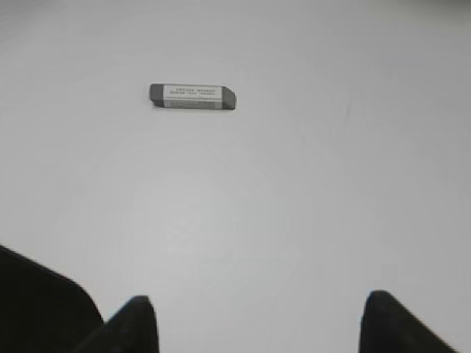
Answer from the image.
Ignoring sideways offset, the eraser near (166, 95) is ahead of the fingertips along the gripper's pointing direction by 287 millimeters.
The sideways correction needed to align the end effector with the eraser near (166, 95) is 67 millimeters to the left.
